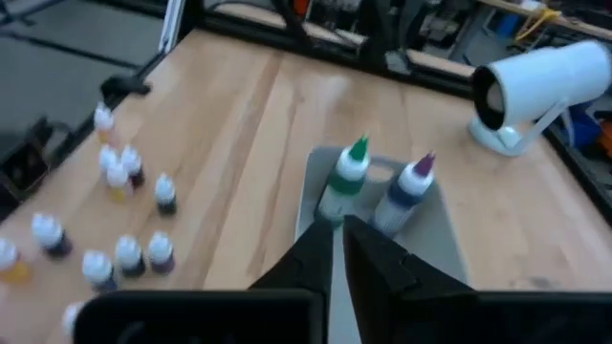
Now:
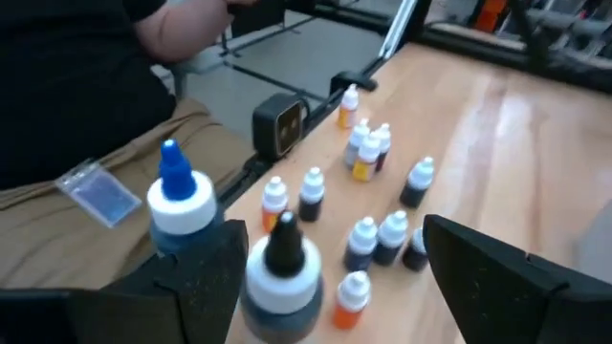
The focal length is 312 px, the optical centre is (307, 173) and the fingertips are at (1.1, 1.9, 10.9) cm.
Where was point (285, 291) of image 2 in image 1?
out of view
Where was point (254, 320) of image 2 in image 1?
out of view
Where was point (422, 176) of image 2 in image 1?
[167, 189]
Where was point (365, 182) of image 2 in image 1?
[126, 200]
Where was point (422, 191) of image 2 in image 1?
[169, 204]
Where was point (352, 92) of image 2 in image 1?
[104, 111]
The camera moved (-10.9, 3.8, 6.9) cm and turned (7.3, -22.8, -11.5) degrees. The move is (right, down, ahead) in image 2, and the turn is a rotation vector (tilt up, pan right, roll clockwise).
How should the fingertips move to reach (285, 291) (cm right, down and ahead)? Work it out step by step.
Same point in image 1: out of view, so can't triangulate
Depth by eye ≈ 10.7 cm
Right of the camera = (x - centre x) · depth / focal length = (285 - 307) · 10.7 / 312 = -0.8 cm
Down from the camera = (y - centre y) · depth / focal length = (291 - 173) · 10.7 / 312 = 4.0 cm
From the fingertips = (right, down, depth) - fingertips = (-0.8, 4.0, 10.7) - (1.1, 1.9, 10.9) = (-1.9, 2.1, -0.2) cm
Would the fingertips close on that exact spot? no
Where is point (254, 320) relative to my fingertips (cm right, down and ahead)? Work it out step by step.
Same point in image 1: out of view, so can't triangulate
Depth by eye ≈ 11.9 cm
Right of the camera = (x - centre x) · depth / focal length = (254 - 307) · 11.9 / 312 = -2.0 cm
Down from the camera = (y - centre y) · depth / focal length = (320 - 173) · 11.9 / 312 = 5.6 cm
From the fingertips = (right, down, depth) - fingertips = (-2.0, 5.6, 11.9) - (1.1, 1.9, 10.9) = (-3.1, 3.7, 1.0) cm
Would the fingertips close on that exact spot? no
